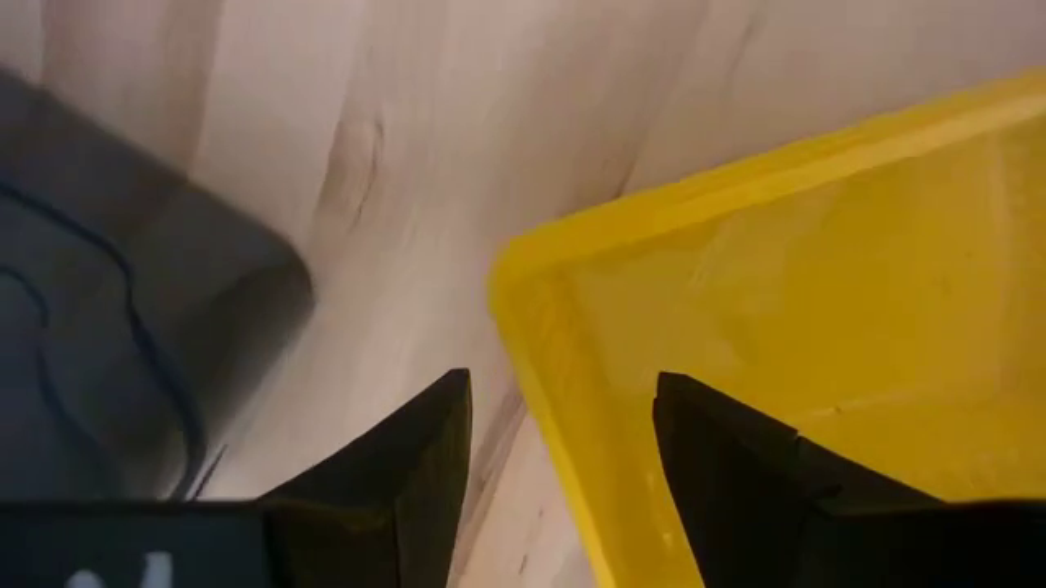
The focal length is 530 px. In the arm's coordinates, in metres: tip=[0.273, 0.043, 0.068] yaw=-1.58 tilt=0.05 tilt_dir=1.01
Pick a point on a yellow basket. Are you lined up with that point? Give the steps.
Yellow basket: pixel (818, 343)
Spot straight below the gripper: (559, 282)
Gap right in the picture ≈ 0.092 m
Gap up in the picture ≈ -0.021 m
Picture right, in the arm's axes = (cos(yaw), sin(yaw)) = (cos(-1.58), sin(-1.58)) = (-0.009, -1.000)
Picture up, in the arm's axes = (-sin(yaw), cos(yaw)) = (1.000, -0.009)
Move = gap right × picture right + gap up × picture up = 0.092 × (-0.009, -1.000) + (-0.021) × (1.000, -0.009) = (-0.022, -0.092) m
Goal = tip + move = (0.273, 0.043) + (-0.022, -0.092) = (0.251, -0.049) m
Distance to move = √((-0.022)² + (-0.092)²) = 0.095 m
Lined up (within 0.02 m)? 0.095 ≥ 0.02, so no
